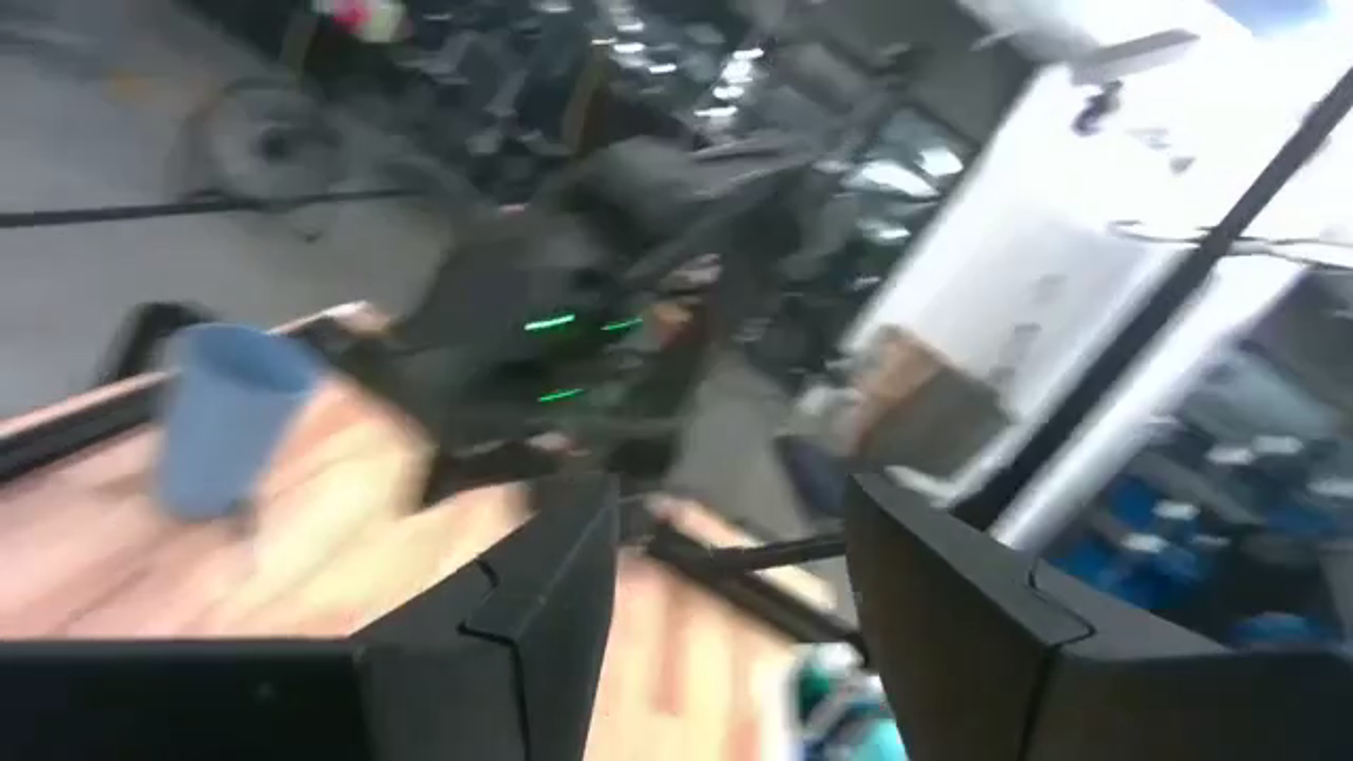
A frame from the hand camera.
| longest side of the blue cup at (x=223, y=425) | 134mm |
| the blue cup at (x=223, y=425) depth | 439mm |
